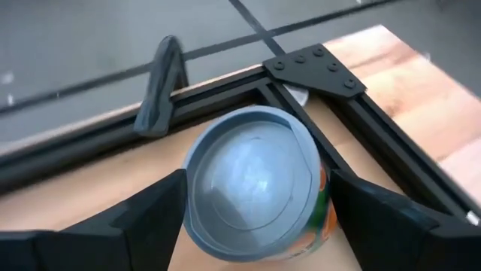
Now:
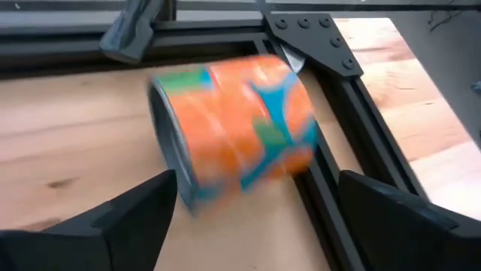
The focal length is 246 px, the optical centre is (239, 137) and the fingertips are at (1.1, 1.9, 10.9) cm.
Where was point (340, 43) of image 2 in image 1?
[337, 67]
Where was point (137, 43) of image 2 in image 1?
[162, 119]
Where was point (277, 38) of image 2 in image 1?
[278, 79]
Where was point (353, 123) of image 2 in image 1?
[369, 137]
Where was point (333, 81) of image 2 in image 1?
[340, 103]
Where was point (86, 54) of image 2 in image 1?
[125, 138]
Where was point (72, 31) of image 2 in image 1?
[111, 122]
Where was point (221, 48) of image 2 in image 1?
[231, 101]
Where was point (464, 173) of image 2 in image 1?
out of view
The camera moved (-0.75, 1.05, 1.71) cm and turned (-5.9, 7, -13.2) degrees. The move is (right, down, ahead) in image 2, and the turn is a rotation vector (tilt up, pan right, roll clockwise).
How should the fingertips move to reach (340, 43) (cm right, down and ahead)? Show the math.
Same point in image 1: (337, 67)
Lens distortion: small
With the camera's turn undone = (337, 67) rotated by (5.9, -7, 13.2) degrees = (322, 64)
Shift in y = 64 - 43 = 21 px
Pixels from centre = 64 - 137 = -73 px
Depth = (focal length · move down - pixels from centre · move ahead) / shift = (246 · 1.05 - (-73) · 1.71) / 21 = (258.3 - (-124.83)) / 21 = 383.13 / 21 = 18.2 cm
Right of the camera = (x - centre x) · depth / focal length = (340 - 239) · 18.2 / 246 = 7.5 cm
Down from the camera = (y - centre y) · depth / focal length = (43 - 137) · 18.2 / 246 = -7.0 cm
Offset = (right, down, depth) - fingertips = (7.5, -7.0, 18.2) - (1.1, 1.9, 10.9) = (6.4, -8.9, 7.3) cm
Between the fingers? no
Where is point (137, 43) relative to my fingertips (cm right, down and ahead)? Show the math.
Same point in image 1: (162, 119)
Lens distortion: small
With the camera's turn undone = (162, 119) rotated by (5.9, -7, 13.2) degrees = (136, 70)
Shift in y = 70 - 43 = 27 px
Pixels from centre = 70 - 137 = -67 px
Depth = (focal length · move down - pixels from centre · move ahead) / shift = (246 · 1.05 - (-67) · 1.71) / 27 = (258.3 - (-114.57)) / 27 = 372.87 / 27 = 13.8 cm
Right of the camera = (x - centre x) · depth / focal length = (137 - 239) · 13.8 / 246 = -5.7 cm
Down from the camera = (y - centre y) · depth / focal length = (43 - 137) · 13.8 / 246 = -5.3 cm
Offset = (right, down, depth) - fingertips = (-5.7, -5.3, 13.8) - (1.1, 1.9, 10.9) = (-6.8, -7.2, 2.9) cm
Between the fingers? no
